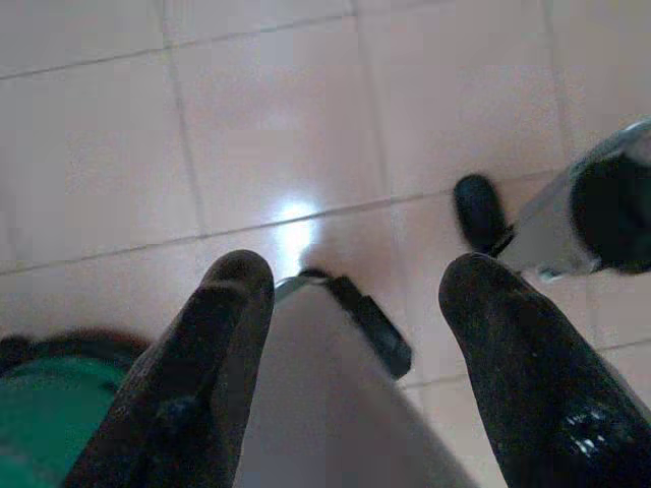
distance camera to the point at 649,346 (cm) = 62.8
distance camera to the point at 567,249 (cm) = 33.1
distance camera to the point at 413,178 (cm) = 61.9
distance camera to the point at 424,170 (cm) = 61.8
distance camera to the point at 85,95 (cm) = 61.0
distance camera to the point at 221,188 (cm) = 62.0
